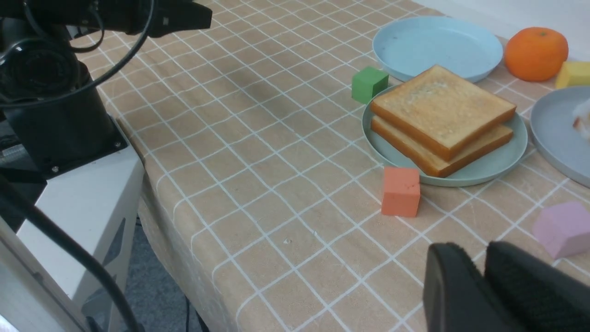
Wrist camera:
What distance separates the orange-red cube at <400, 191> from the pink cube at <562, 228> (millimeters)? 140 mm
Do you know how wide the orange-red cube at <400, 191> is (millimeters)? 35 mm
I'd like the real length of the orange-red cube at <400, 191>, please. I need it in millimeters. 49 mm
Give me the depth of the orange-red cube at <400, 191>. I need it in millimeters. 404 mm
